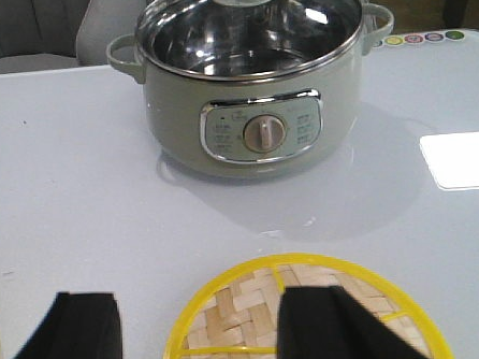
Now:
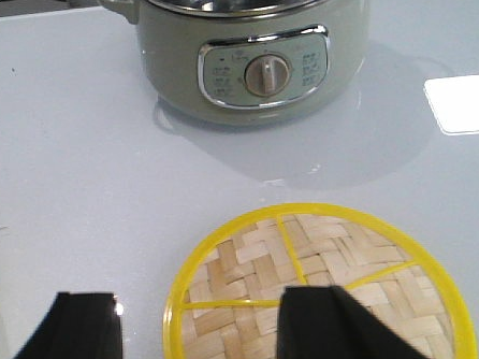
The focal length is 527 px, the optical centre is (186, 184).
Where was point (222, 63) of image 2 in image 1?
[223, 122]
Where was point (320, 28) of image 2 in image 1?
[314, 92]
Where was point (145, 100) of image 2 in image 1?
[149, 153]
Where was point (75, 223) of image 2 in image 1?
[79, 269]
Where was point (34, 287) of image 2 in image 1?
hidden
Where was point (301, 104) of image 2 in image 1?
[296, 160]
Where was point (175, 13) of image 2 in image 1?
[180, 76]
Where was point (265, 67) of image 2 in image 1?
[263, 126]
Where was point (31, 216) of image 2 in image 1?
[37, 262]
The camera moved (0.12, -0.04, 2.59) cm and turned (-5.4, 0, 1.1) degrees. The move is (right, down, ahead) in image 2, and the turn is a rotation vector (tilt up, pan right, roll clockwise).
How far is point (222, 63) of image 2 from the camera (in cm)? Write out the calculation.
Match in image 1: (223, 122)
Lens distortion: small
Corrected for the turn = (223, 122) rotated by (5.4, 0, -1.1) degrees = (222, 70)
Parallax in y = 70 - 63 = 7 px, too small to triangulate
Depth ≈ 47.2 cm
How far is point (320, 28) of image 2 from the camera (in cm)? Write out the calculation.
Match in image 1: (314, 92)
Lens distortion: small
Corrected for the turn = (314, 92) rotated by (5.4, 0, -1.1) degrees = (314, 37)
Parallax in y = 37 - 28 = 9 px, too small to triangulate
Depth ≈ 46.3 cm
